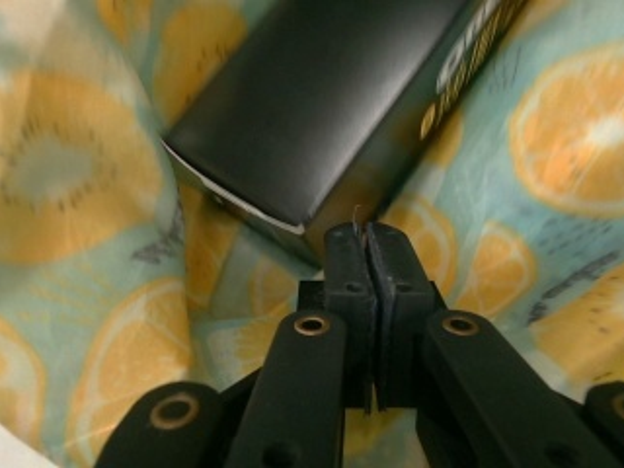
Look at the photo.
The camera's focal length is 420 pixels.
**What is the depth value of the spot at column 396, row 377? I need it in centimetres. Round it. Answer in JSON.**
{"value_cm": 8}

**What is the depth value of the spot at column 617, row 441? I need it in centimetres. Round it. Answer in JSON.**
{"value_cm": 5}

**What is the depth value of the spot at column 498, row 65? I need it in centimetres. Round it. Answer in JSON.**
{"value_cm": 13}

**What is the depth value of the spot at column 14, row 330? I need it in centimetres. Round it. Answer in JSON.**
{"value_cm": 10}

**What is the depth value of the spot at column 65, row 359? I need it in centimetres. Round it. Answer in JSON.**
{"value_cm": 10}

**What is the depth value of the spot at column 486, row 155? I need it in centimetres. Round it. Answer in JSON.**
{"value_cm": 12}

